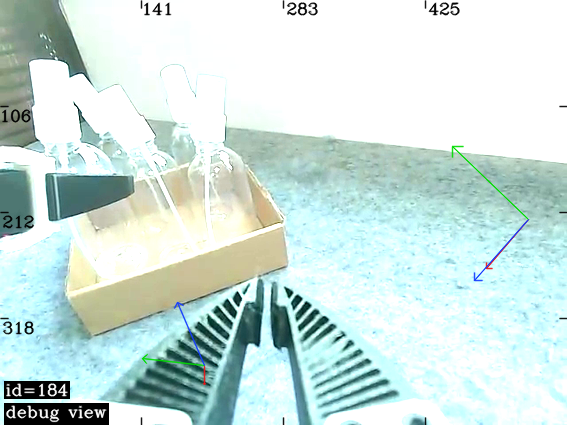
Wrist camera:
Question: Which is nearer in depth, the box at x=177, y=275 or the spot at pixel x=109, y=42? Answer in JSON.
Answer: {"answer": "box at x=177, y=275"}

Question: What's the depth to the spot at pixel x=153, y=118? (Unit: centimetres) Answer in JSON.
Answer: {"answer_cm": 65.0}

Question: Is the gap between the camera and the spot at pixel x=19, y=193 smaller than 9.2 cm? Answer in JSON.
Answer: {"answer": false}

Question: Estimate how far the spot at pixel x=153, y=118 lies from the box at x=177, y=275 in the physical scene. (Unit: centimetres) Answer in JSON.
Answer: {"answer_cm": 44.7}

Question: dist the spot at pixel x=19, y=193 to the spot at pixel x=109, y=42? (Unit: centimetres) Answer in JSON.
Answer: {"answer_cm": 51.5}

